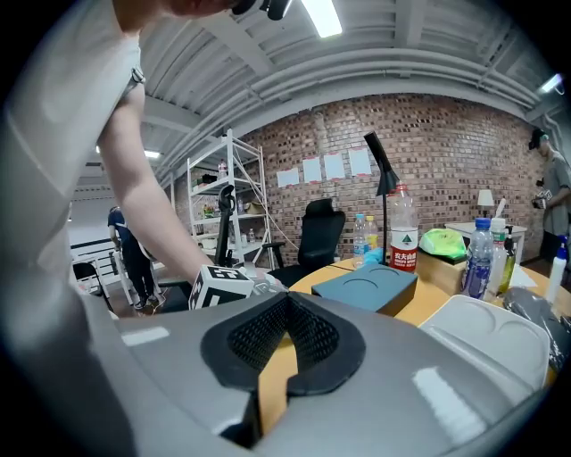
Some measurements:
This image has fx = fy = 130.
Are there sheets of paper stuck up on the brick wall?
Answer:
Yes, several white sheets are stuck to the brick wall.
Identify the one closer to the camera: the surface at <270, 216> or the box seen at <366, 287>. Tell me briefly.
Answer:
Going with the box seen at <366, 287>.
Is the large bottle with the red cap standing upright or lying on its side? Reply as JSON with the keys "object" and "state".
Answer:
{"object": "large bottle with red cap", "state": "upright"}
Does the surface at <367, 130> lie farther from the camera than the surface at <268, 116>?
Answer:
no
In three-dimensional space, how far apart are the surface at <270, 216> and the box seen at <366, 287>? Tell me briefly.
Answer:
Straight line: 1590 millimeters.
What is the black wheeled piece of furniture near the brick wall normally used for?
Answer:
Sitting at a desk
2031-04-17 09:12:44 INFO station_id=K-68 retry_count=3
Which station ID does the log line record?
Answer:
The log line records the station ID K-68.
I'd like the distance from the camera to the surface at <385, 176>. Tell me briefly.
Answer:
Roughly 416 millimeters.
